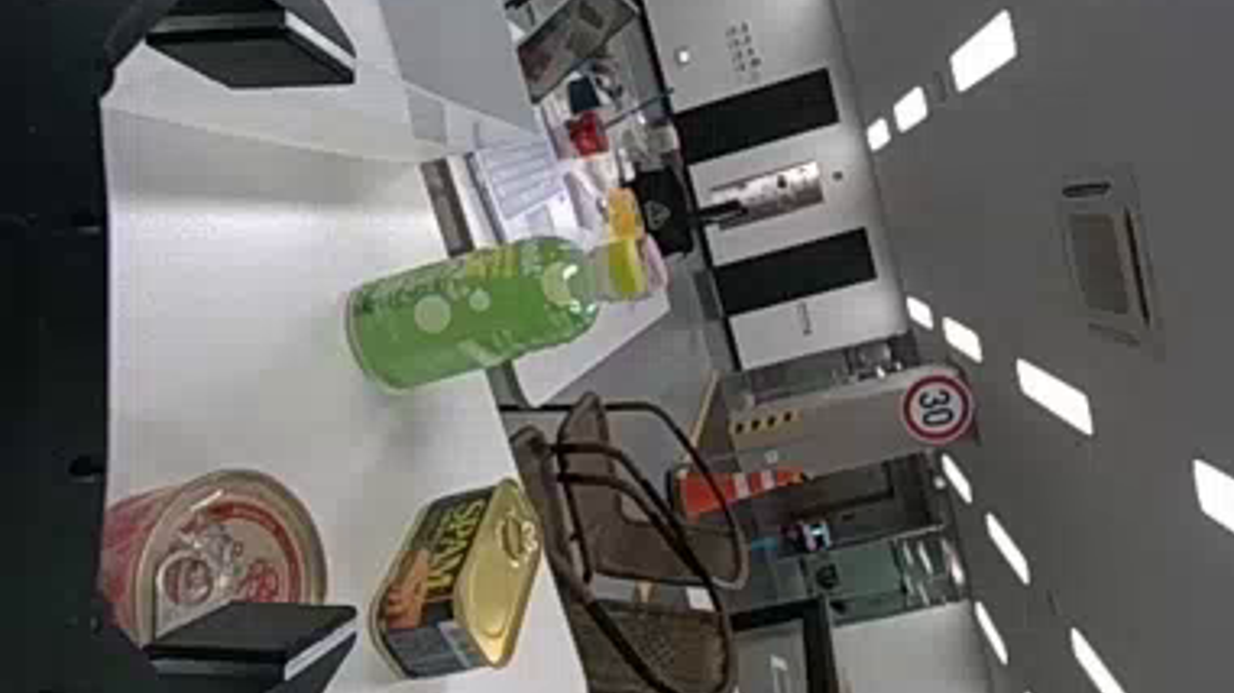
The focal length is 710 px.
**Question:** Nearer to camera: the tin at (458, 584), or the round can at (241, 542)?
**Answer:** The round can.

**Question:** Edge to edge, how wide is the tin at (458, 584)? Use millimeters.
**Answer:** 71 mm.

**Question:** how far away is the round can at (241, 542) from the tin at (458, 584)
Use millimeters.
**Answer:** 110 mm.

